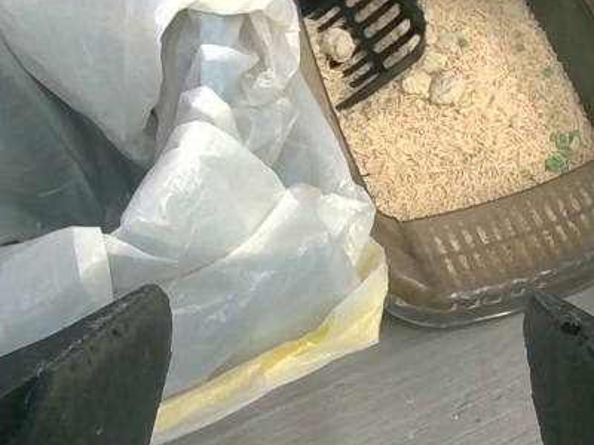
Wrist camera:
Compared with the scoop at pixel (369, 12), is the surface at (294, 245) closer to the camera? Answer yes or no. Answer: yes
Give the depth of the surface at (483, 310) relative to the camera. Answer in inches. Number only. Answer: 15.3
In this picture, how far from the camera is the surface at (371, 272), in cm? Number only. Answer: 29.8
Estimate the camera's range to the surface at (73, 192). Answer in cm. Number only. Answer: 41.4
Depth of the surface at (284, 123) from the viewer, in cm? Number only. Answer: 23.8
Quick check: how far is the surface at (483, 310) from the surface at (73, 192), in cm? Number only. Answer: 26.6
